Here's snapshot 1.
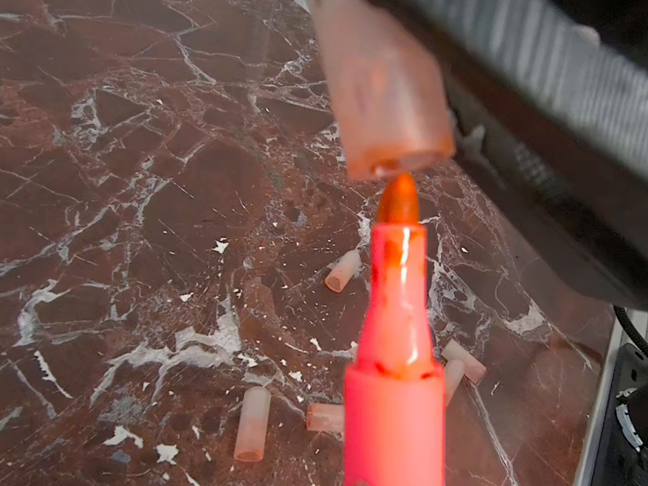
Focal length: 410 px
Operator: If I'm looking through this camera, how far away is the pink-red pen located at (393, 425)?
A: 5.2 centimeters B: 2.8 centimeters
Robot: A
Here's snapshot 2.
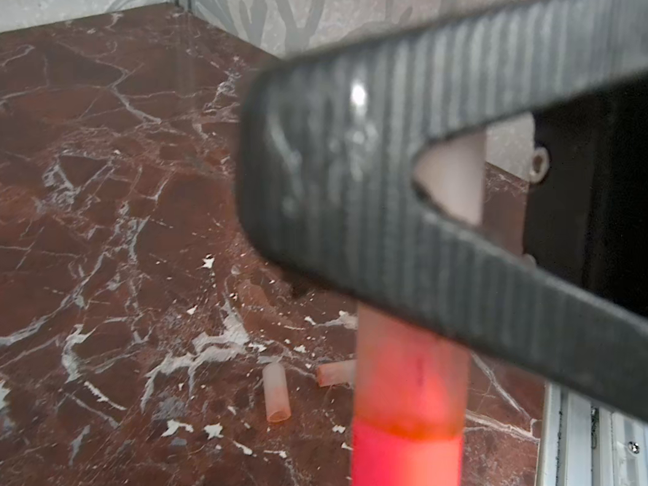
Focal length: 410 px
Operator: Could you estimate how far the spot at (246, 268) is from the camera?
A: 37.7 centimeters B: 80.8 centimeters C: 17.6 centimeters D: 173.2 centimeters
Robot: A
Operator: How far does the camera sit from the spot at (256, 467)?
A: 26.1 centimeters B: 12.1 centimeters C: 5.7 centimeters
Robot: A
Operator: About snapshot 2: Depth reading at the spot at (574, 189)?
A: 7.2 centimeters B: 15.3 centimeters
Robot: A
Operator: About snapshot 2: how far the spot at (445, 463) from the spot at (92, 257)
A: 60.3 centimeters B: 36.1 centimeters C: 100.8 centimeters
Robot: B
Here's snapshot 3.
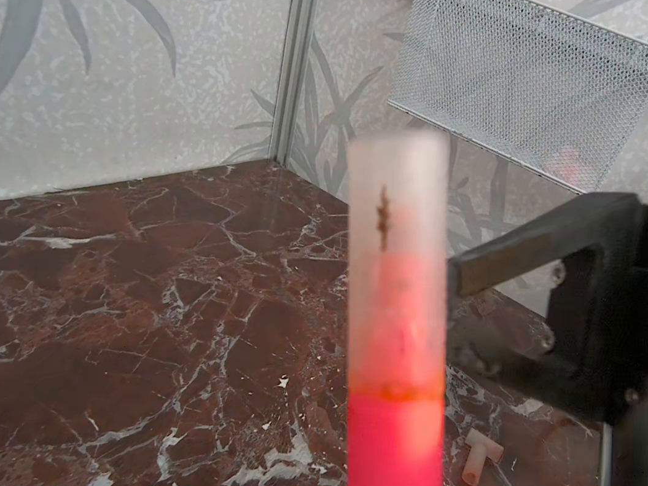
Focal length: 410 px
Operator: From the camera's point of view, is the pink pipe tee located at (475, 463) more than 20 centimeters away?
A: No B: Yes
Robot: B
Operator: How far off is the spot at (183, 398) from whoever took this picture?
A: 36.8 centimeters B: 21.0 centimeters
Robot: A
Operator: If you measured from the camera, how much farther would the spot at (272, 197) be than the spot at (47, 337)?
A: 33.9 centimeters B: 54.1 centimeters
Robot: A
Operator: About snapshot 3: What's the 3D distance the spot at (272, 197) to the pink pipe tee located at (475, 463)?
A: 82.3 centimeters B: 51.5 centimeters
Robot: B
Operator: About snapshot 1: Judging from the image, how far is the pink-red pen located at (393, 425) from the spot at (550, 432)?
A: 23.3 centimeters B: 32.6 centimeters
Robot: B
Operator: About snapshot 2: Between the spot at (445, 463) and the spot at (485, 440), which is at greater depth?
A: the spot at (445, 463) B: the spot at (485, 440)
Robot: B
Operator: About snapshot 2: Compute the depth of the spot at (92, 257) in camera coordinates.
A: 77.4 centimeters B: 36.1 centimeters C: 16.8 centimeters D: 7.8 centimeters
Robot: B
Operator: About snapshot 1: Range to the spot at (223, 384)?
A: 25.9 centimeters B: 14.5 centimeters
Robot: A
